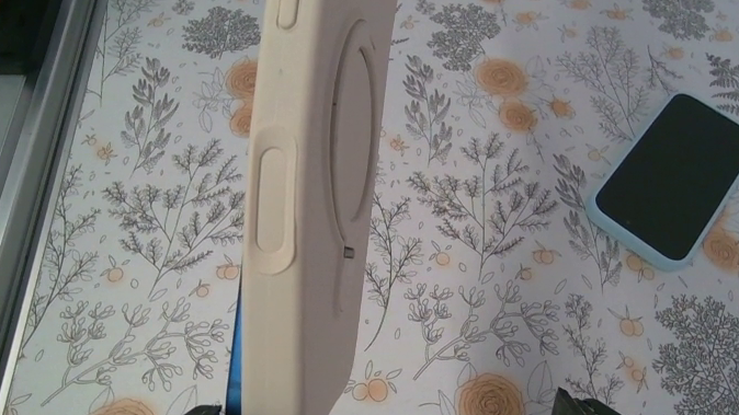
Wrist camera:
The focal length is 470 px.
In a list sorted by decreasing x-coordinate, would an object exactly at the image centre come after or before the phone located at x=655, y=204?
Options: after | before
after
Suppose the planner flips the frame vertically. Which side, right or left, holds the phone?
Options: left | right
right
